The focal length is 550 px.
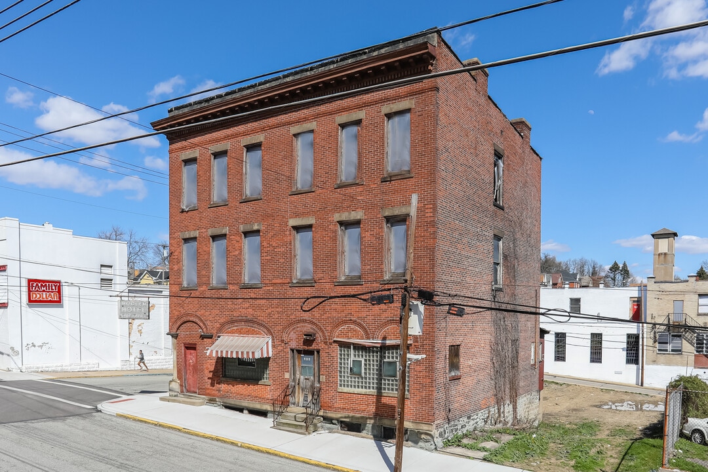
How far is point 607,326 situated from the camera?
45000mm

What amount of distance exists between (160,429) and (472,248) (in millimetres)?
12591

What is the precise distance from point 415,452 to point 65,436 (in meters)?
10.8

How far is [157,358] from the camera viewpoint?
46.1 metres

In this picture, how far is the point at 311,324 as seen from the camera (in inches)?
768

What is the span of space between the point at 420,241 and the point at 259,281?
7.21 meters

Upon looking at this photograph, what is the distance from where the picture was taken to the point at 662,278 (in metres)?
45.8

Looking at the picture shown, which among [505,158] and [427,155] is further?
[505,158]

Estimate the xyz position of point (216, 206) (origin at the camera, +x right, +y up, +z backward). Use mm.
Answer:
(-5662, 1230, -22641)

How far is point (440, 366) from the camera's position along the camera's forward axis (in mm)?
17297

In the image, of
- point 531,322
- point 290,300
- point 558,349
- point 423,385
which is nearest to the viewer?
point 423,385

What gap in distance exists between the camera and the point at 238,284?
21781mm

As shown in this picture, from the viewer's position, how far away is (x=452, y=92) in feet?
60.7

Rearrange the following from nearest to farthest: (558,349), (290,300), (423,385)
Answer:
(423,385) → (290,300) → (558,349)

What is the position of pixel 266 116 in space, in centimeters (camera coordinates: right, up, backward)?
(-341, 466, -2139)

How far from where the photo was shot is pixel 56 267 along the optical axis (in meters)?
39.0

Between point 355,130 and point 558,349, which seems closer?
point 355,130

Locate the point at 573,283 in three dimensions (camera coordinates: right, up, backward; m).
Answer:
(20.96, -4.54, -52.50)

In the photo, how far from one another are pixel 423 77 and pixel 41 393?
25157 mm

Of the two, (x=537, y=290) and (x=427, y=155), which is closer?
(x=427, y=155)

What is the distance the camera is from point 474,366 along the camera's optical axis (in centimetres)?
1991

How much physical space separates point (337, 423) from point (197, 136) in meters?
13.2

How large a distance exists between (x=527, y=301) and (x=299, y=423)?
42.5 ft
